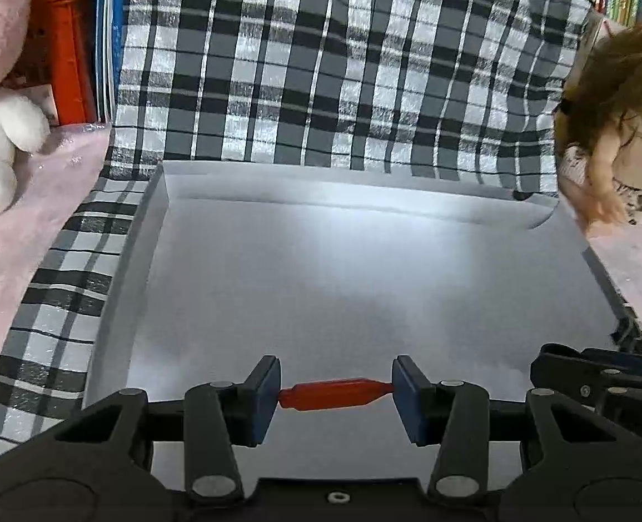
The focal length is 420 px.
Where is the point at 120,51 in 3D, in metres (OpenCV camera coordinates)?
(-0.149, -0.154, 0.252)

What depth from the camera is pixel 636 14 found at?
0.340 meters

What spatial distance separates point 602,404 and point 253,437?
11.6 cm

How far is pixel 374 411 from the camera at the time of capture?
18.8cm

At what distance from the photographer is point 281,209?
272 millimetres

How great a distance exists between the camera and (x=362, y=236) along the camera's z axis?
26.6 cm

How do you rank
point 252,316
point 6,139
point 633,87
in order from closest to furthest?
point 252,316, point 6,139, point 633,87

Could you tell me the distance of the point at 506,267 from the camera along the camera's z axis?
26.8 cm

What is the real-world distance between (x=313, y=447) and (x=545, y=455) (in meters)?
0.129

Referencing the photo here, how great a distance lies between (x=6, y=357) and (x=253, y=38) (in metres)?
0.262

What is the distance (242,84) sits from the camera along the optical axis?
0.288 metres

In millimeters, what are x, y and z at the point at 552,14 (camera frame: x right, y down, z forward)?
(204, -223, 280)

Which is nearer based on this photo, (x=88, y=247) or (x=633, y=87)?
(x=88, y=247)

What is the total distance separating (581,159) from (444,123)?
158mm

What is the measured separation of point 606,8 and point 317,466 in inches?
22.07

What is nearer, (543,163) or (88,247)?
(88,247)

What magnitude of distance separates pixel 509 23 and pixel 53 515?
1.305 feet

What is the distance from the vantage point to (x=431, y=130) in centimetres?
33.1

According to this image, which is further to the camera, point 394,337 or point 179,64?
point 179,64

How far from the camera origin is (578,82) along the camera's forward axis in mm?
346

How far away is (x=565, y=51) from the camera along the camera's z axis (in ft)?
0.962

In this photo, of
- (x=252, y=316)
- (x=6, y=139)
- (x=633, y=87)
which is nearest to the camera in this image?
(x=252, y=316)

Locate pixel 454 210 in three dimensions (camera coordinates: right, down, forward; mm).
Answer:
(97, -37, 289)
